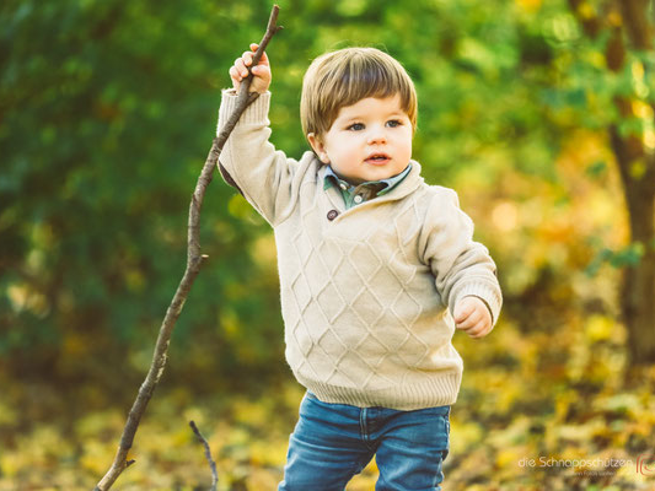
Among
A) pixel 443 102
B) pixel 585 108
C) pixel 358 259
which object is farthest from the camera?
pixel 443 102

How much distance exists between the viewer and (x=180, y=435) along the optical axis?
9.69m

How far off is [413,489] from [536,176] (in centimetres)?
999

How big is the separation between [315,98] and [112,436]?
21.1ft

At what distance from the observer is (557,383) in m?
9.67

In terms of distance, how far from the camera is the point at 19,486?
8.06 meters

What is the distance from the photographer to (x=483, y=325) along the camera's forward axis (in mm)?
3620

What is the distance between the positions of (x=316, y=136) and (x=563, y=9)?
266 inches

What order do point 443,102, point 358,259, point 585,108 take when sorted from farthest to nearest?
point 443,102 → point 585,108 → point 358,259

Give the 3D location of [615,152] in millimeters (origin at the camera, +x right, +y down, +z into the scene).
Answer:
(1566, -505, 8741)

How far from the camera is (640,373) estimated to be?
8.73m

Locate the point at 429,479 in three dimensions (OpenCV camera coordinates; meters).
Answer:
(0.26, 0.60, 4.14)

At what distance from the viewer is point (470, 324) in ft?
11.7

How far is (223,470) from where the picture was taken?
7.87 metres

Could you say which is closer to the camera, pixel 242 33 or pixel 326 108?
pixel 326 108

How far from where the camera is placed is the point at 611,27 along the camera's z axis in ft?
27.6

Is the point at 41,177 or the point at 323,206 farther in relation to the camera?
the point at 41,177

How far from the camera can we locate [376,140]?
157 inches

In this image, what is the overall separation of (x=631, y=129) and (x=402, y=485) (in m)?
4.11

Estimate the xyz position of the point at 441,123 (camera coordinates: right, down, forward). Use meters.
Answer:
(0.78, -0.84, 11.01)

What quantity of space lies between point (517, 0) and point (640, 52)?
302 centimetres

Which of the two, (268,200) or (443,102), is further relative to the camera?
(443,102)

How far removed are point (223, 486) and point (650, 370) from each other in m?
2.69
